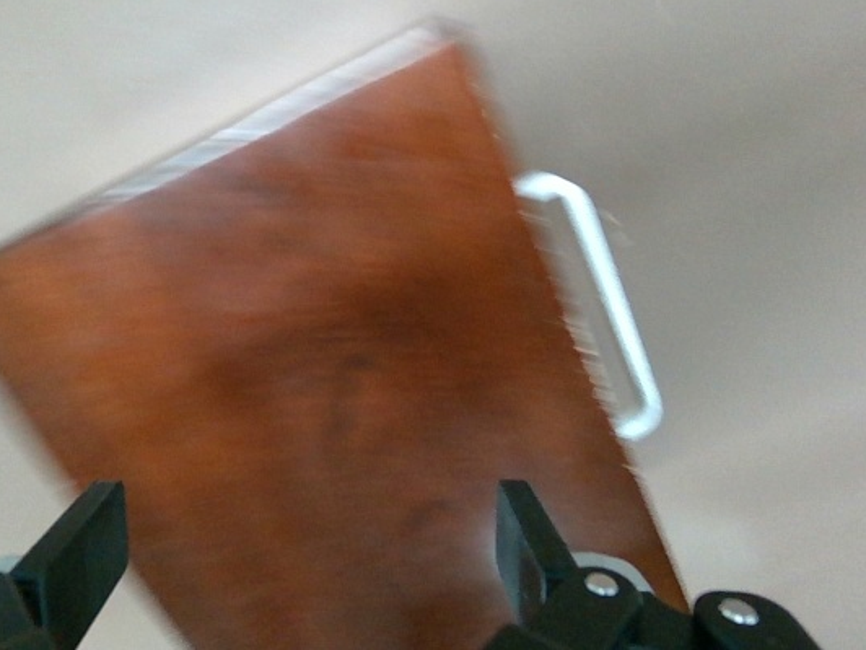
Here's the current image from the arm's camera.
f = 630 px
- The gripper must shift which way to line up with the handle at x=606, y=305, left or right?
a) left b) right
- b
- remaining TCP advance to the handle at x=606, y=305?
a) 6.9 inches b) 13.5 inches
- b
